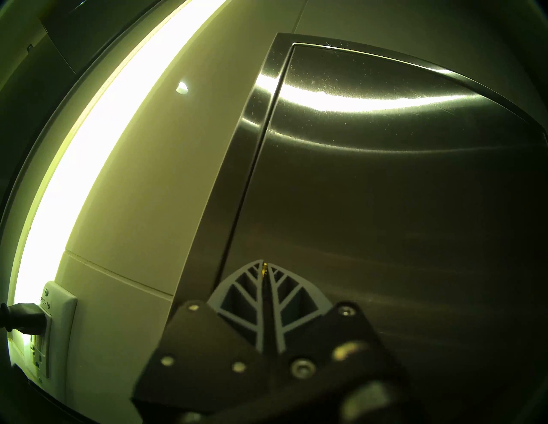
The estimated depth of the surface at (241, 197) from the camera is 0.153 m.
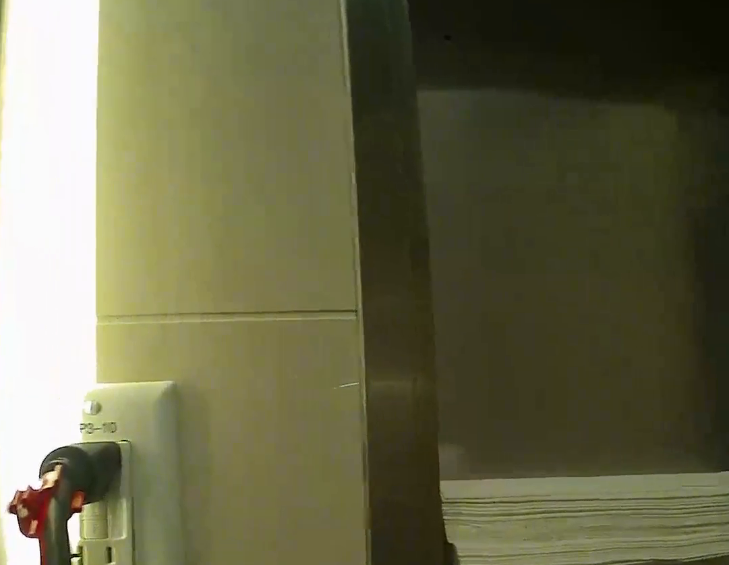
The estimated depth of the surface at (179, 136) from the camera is 0.319 m.
